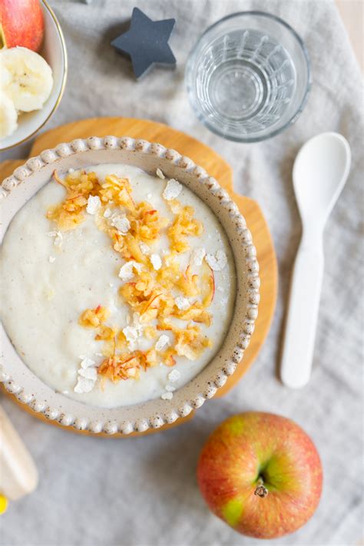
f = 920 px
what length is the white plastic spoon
roughly 15.1 centimeters

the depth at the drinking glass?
roughly 54.8 centimeters

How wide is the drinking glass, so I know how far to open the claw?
roughly 7.7 centimeters

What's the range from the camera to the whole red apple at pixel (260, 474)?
roughly 52.3 centimeters

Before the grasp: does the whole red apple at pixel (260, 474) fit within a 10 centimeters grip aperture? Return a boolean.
true

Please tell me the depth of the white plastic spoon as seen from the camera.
roughly 54.0 centimeters

